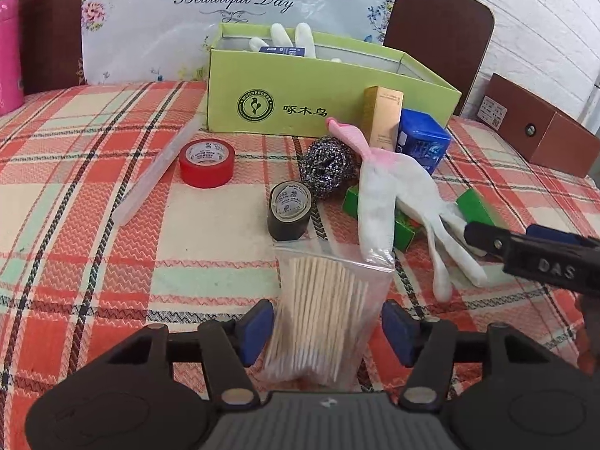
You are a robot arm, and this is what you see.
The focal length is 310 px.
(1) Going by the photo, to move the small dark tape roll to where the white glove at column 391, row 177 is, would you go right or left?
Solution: Right.
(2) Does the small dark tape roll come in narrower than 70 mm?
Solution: Yes.
